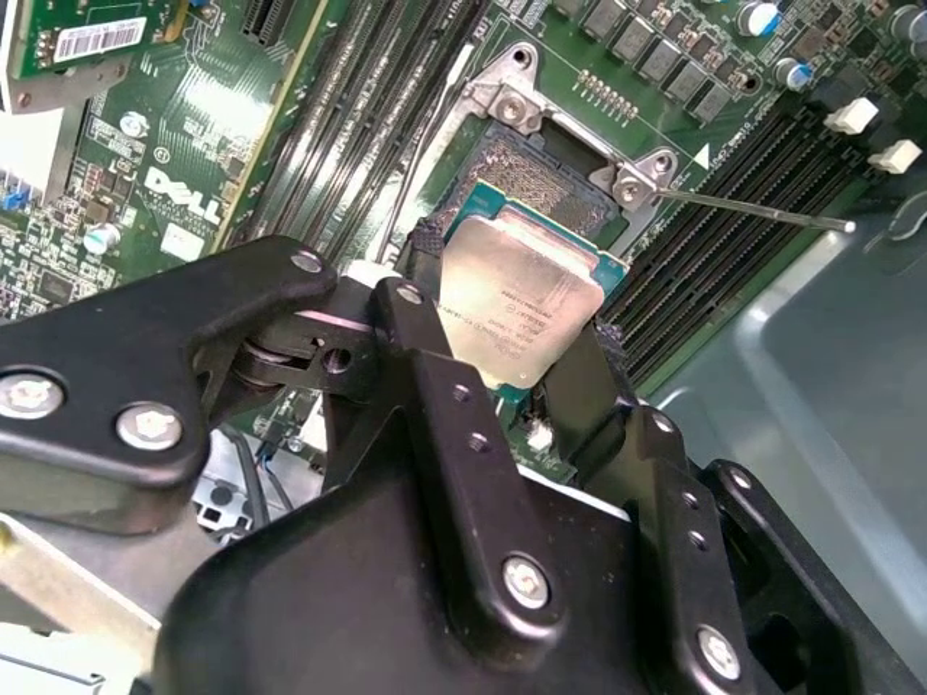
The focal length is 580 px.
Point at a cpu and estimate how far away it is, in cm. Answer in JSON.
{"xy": [522, 307], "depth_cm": 14.8}
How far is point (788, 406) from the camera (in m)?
0.179
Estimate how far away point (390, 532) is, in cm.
6.7
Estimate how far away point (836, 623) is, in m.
0.085
